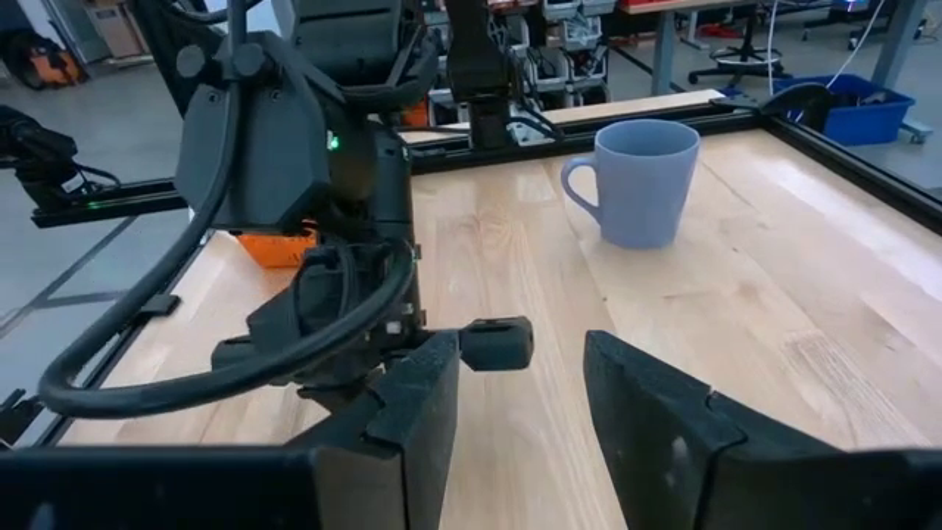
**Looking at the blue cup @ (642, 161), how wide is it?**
about 10.7 cm

